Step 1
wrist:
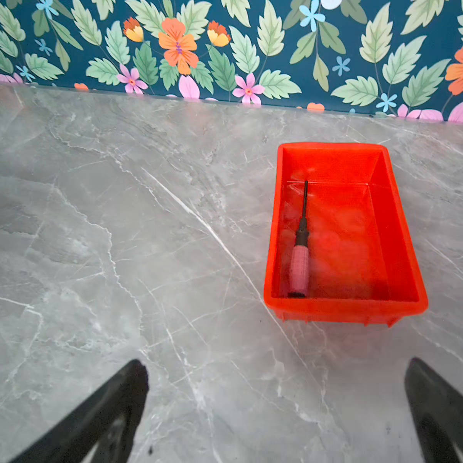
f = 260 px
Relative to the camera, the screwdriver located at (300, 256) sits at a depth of 274 millimetres.
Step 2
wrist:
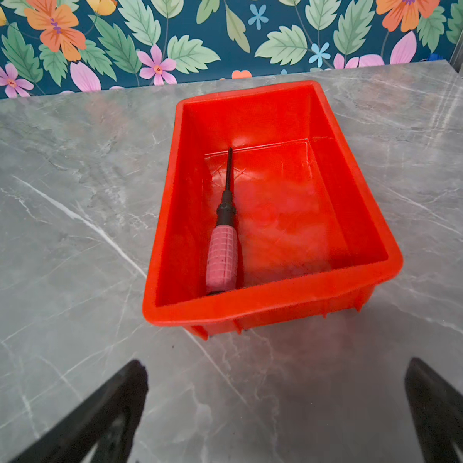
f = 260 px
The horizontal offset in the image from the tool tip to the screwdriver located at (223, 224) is 29 millimetres to the left.
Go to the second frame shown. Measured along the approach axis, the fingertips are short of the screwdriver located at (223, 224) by 117 millimetres.
